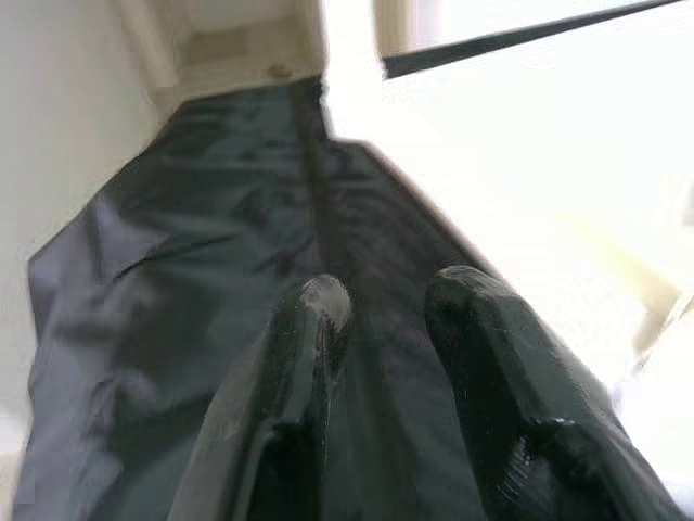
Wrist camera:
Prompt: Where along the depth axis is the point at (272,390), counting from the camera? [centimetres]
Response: 6.2 cm

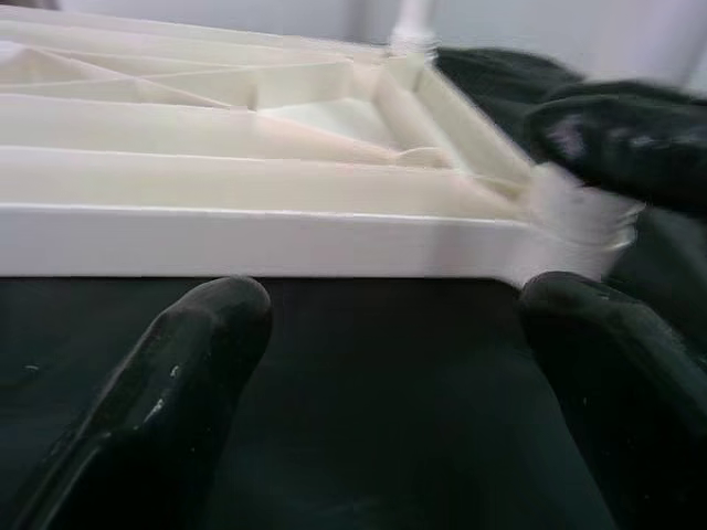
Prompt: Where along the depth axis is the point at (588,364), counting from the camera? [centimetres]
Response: 7.5 cm

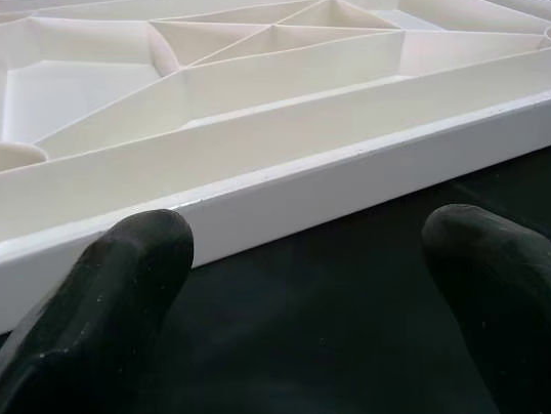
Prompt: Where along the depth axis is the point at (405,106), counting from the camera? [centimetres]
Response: 19.1 cm

